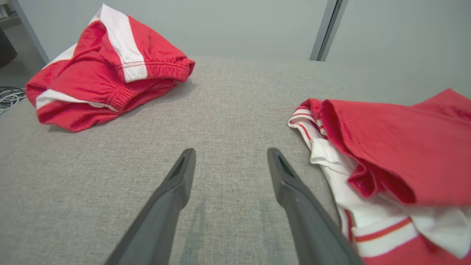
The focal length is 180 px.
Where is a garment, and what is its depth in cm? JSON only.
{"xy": [123, 66], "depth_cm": 18.2}
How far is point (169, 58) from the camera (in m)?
0.205
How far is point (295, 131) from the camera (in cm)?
19.2
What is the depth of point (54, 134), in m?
0.184
